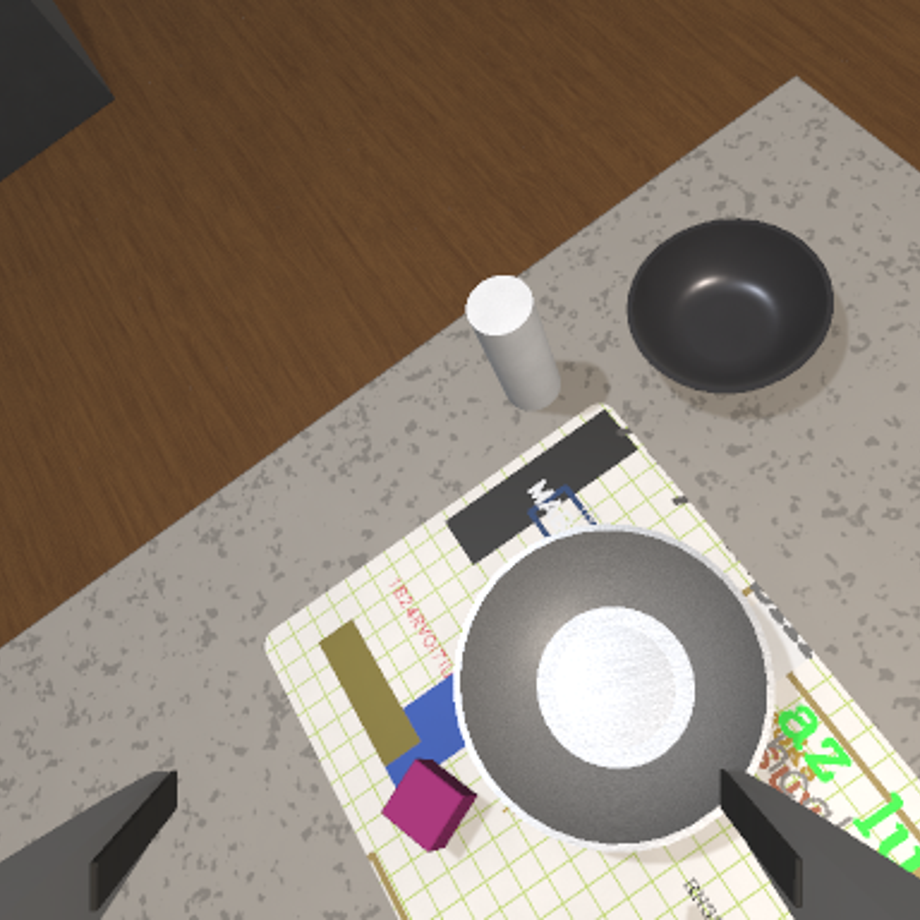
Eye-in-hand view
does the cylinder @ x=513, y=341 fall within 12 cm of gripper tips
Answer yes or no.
No.
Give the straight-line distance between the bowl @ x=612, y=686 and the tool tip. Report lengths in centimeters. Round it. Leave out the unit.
26
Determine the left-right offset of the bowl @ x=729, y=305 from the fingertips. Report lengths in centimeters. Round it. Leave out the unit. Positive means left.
-15
